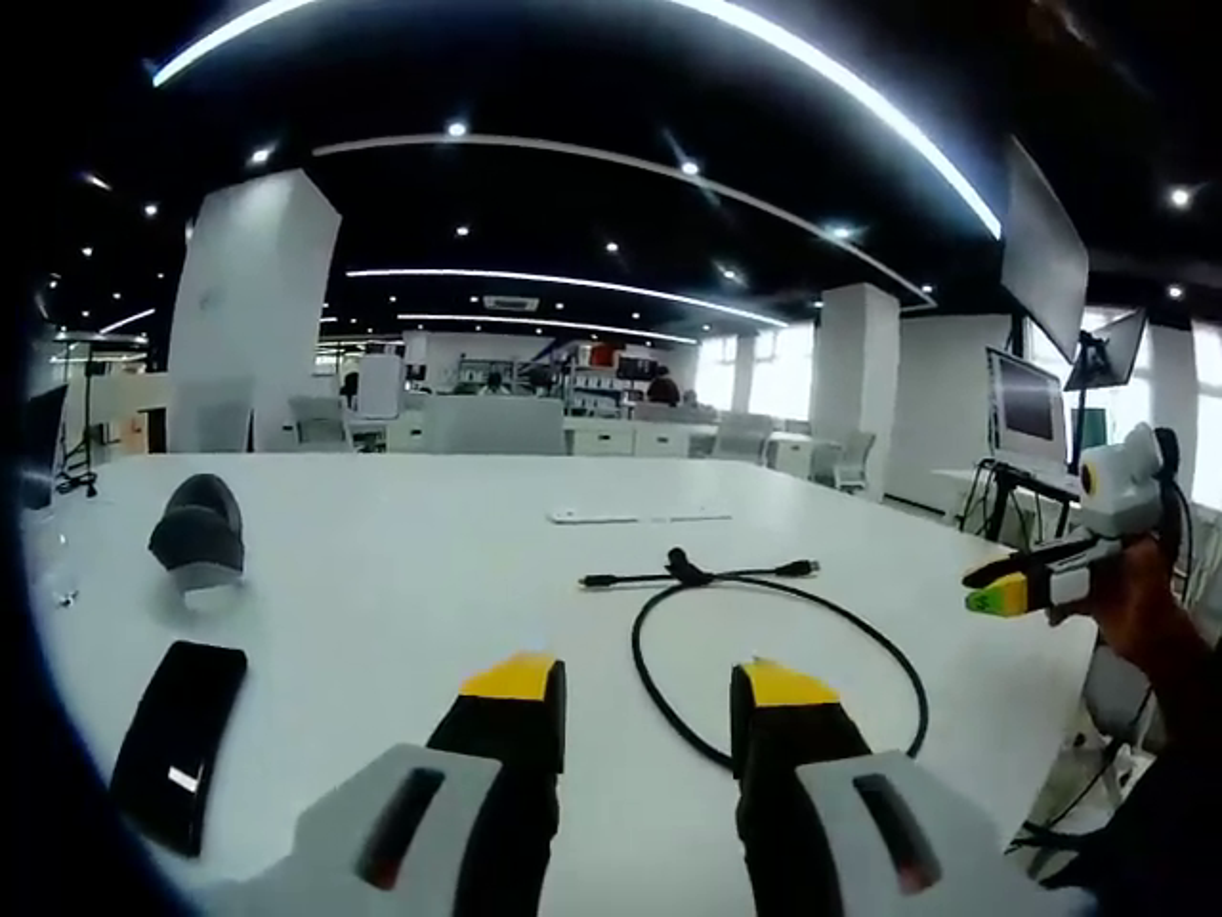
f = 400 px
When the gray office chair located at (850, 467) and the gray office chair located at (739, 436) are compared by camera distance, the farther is the gray office chair located at (850, 467).
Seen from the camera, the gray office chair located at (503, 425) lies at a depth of 1228 millimetres.
